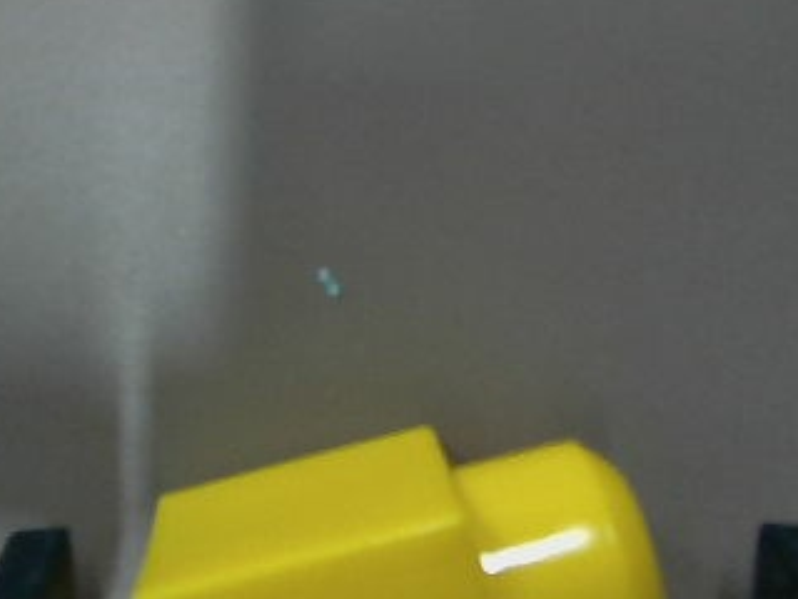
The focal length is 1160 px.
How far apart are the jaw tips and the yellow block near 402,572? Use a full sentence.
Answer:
From the end effector fingertips to the yellow block near 402,572 it is 3.8 cm.
